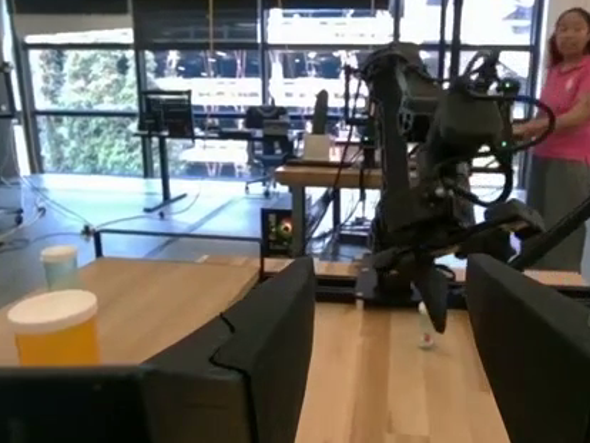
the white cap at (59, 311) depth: 27 centimetres
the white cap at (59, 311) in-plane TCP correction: left by 18 centimetres; down by 10 centimetres
